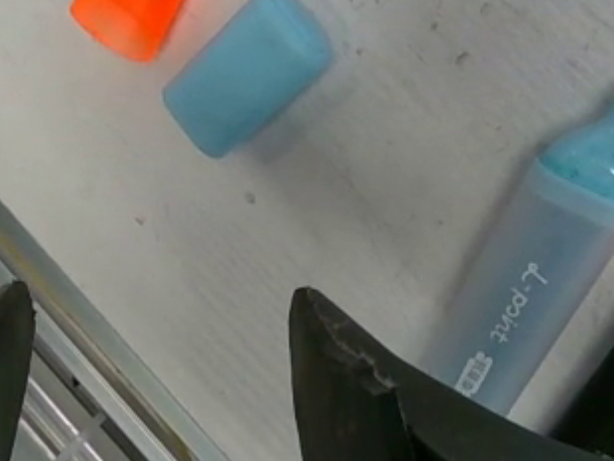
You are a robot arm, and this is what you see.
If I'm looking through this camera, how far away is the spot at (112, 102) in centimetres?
22.0

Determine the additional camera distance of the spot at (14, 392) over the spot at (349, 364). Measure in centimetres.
2.8

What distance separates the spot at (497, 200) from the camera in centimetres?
19.2

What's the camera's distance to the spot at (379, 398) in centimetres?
9.4

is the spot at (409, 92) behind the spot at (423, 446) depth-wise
Yes

